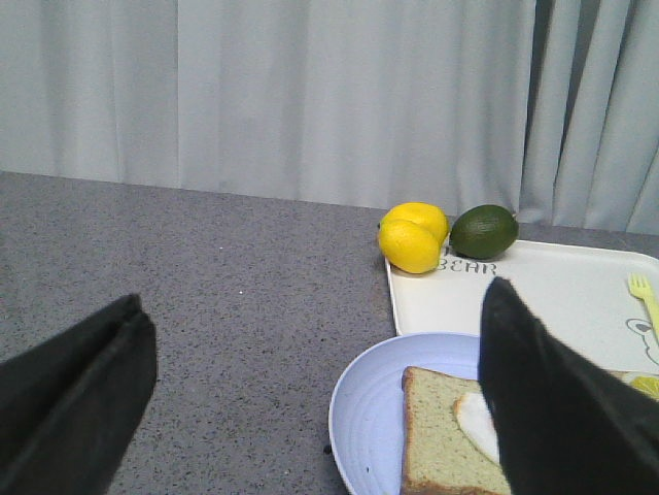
Where along the depth axis is the plate at pixel (360, 413), counting from the camera? -> In camera coordinates, the plate at pixel (360, 413) has a depth of 38.1 centimetres.
Determine the distance from the surface at (531, 267) to the plate at pixel (360, 413). -> The distance of the surface at (531, 267) from the plate at pixel (360, 413) is about 37.4 centimetres.
Depth-wise, how much farther is the surface at (63, 183) than the surface at (382, 427)? -> The surface at (63, 183) sits deeper in the scene than the surface at (382, 427), by 38.2 centimetres.
Estimate the distance from the camera to the surface at (636, 63). -> The camera's distance to the surface at (636, 63) comes out to 68.4 centimetres.
